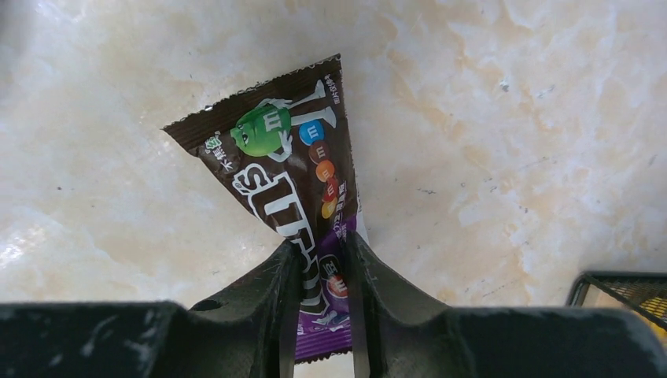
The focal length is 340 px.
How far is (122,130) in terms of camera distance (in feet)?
0.510

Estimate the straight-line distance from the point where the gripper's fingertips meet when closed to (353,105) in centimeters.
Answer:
6.7

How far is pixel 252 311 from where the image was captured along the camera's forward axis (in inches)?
2.66

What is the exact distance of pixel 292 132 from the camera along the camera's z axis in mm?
127

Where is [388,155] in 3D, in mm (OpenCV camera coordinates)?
(29, -19, 179)

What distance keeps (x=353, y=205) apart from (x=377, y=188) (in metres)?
0.042

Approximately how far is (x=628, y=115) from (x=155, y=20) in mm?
253

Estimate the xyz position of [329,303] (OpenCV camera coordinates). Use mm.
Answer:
(-2, 48, 146)

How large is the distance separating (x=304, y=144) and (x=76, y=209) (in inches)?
4.77

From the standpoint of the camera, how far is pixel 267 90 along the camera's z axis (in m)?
0.125

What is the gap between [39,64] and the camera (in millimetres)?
143

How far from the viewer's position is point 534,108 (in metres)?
0.183

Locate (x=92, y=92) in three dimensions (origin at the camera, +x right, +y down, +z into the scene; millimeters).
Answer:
(-107, -44, 149)

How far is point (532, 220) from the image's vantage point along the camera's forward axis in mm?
205

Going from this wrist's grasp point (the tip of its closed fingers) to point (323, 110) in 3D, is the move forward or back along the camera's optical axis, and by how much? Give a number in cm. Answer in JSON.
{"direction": "back", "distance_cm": 1.9}

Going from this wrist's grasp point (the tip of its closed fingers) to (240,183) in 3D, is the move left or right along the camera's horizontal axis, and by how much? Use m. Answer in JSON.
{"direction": "left", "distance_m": 0.031}

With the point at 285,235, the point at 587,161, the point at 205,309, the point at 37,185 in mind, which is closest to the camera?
the point at 205,309

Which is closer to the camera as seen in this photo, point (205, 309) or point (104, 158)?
point (205, 309)

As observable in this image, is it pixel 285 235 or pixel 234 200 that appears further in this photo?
pixel 234 200

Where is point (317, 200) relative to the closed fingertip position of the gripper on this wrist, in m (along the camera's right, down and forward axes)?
(-0.002, -0.017, -0.015)

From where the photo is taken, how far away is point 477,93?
0.176m

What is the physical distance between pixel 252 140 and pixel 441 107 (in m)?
0.102

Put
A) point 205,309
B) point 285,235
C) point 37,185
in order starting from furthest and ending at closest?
point 37,185, point 285,235, point 205,309

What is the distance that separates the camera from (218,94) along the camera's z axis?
0.516 ft

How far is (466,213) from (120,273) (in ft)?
0.629

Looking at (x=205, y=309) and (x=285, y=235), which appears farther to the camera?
(x=285, y=235)
